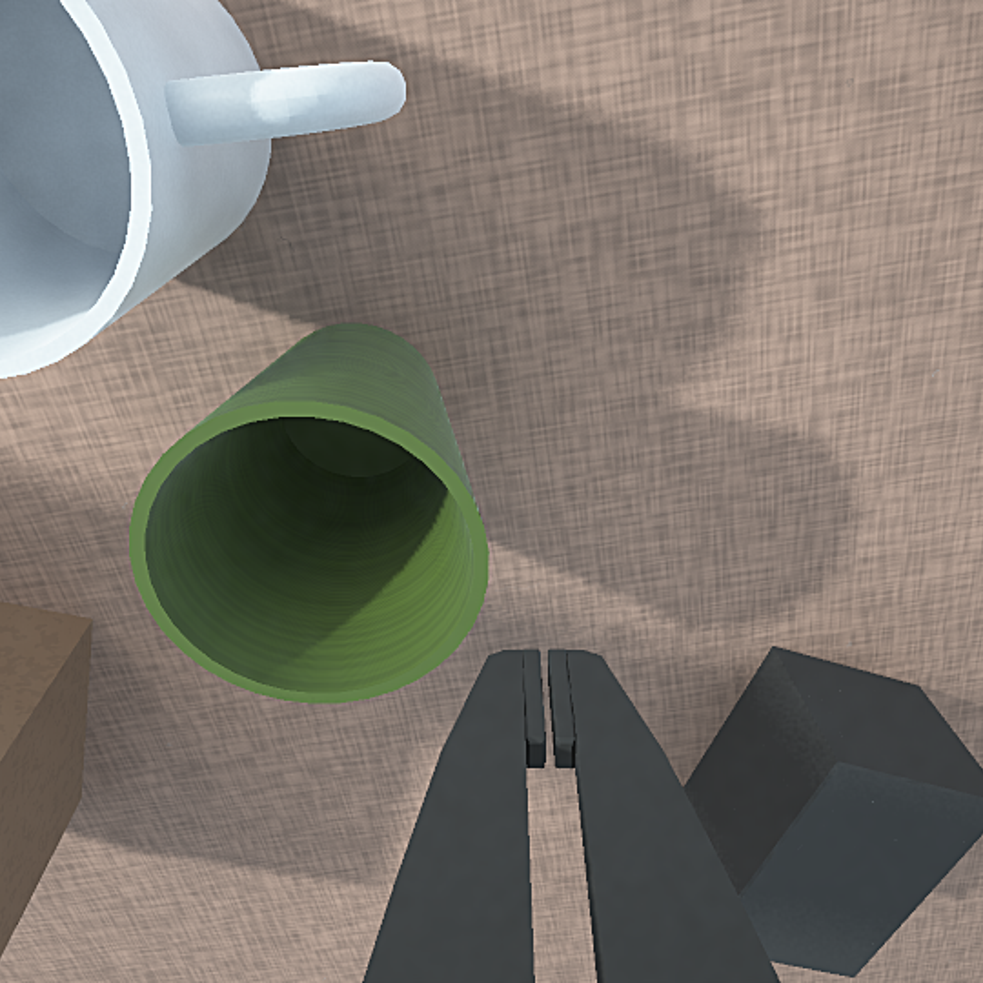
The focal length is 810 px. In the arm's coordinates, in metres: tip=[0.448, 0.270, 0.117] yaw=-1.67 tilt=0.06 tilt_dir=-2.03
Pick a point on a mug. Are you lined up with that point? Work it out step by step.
Mug: at (35, 166)
Where the gripper would land: (493, 345)
Gap right in the picture ≈ -0.114 m
Gap up in the picture ≈ 0.051 m
Picture right, in the arm's axes = (cos(yaw), sin(yaw)) = (cos(-1.67), sin(-1.67)) = (-0.099, -0.995)
Picture up, in the arm's axes = (-sin(yaw), cos(yaw)) = (0.995, -0.099)
Move = gap right × picture right + gap up × picture up = -0.114 × (-0.099, -0.995) + 0.051 × (0.995, -0.099) = (0.062, 0.108) m
New position = tip + move = (0.448, 0.270) + (0.062, 0.108) = (0.510, 0.378) m
Length of the move = √(0.062² + 0.108²) = 0.125 m
Lined up (within 0.02 m)? 0.125 ≥ 0.02, so no
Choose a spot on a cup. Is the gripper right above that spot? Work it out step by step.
Cup: at (317, 526)
Where the gripper would land: (493, 345)
Gap right in the picture ≈ -0.049 m
Gap up in the picture ≈ -0.040 m
Picture right, in the arm's axes = (cos(yaw), sin(yaw)) = (cos(-1.67), sin(-1.67)) = (-0.099, -0.995)
Picture up, in the arm's axes = (-sin(yaw), cos(yaw)) = (0.995, -0.099)
Move = gap right × picture right + gap up × picture up = -0.049 × (-0.099, -0.995) + (-0.040) × (0.995, -0.099) = (-0.035, 0.053) m
New position = tip + move = (0.448, 0.270) + (-0.035, 0.053) = (0.413, 0.323) m
Length of the move = √((-0.035)² + 0.053²) = 0.064 m
Lined up (within 0.02 m)? 0.064 ≥ 0.02, so no
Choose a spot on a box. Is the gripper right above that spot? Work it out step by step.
Box: at (836, 807)
Where the gripper would land: (493, 345)
Gap right in the picture ≈ 0.099 m
Gap up in the picture ≈ -0.130 m
Picture right, in the arm's axes = (cos(yaw), sin(yaw)) = (cos(-1.67), sin(-1.67)) = (-0.099, -0.995)
Picture up, in the arm's axes = (-sin(yaw), cos(yaw)) = (0.995, -0.099)
Move = gap right × picture right + gap up × picture up = 0.099 × (-0.099, -0.995) + (-0.130) × (0.995, -0.099) = (-0.139, -0.086) m
New position = tip + move = (0.448, 0.270) + (-0.139, -0.086) = (0.309, 0.184) m
Length of the move = √((-0.139)² + (-0.086)²) = 0.163 m
Lined up (within 0.02 m)? 0.163 ≥ 0.02, so no
